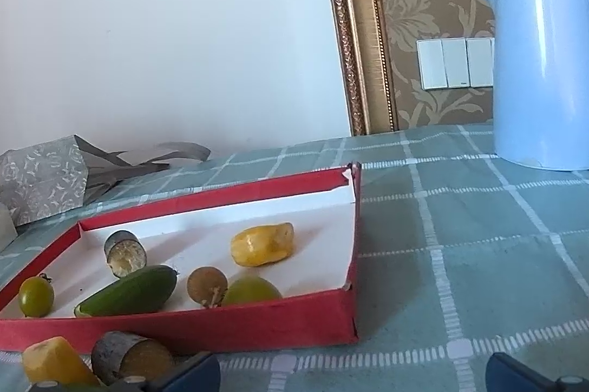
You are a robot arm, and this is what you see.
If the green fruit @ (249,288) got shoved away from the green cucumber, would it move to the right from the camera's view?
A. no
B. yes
B
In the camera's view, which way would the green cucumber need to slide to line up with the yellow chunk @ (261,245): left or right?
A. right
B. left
A
